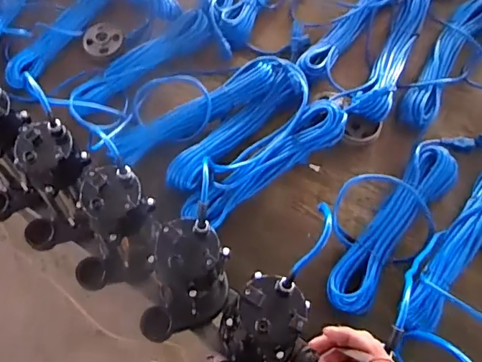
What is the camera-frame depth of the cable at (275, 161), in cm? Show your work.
Opposite edges: (207, 212), (343, 109)
True size across the line of sight ≈ 31.4 cm
Size in the image = √((343 − 207)² + (212 − 109)²) = 171 px
Focal length ≈ 460 px
Distance = focal length × true size ÷ size in the image = 460 × 31.4 ÷ 171 = 84.5 cm
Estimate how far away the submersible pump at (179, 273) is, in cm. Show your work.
Opposite edges: (187, 218), (160, 342)
True size across the line of sight ≈ 18.9 cm
Size in the image = √((187 − 160)² + (342 − 218)²) = 127 px
Distance = focal length × true size ÷ size in the image = 460 × 18.9 ÷ 127 = 68.5 cm
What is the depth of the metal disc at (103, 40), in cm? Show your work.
Opposite edges: (82, 40), (123, 40)
True size across the line of sight ≈ 9.2 cm
Size in the image = 123 − 82 = 41 px
Distance = focal length × true size ÷ size in the image = 460 × 9.2 ÷ 41 = 103.2 cm
